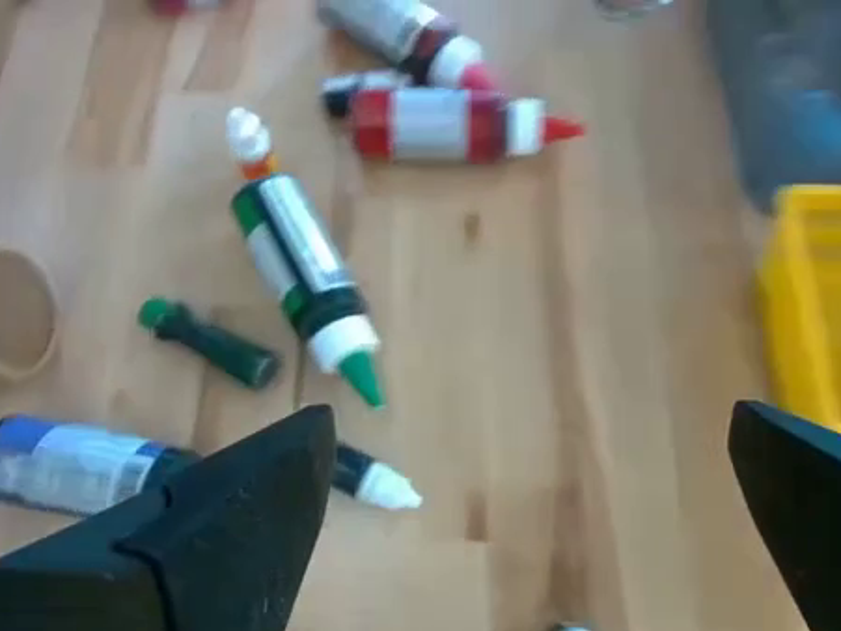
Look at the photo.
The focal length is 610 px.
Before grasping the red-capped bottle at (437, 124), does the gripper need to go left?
yes
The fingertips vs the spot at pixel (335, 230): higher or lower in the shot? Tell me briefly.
The fingertips are lower in the shot.
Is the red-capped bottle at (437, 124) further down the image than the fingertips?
No.
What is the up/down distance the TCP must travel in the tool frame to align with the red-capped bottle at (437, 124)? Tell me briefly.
5 centimetres up in the wrist view.
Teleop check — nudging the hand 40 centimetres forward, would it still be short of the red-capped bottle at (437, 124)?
no
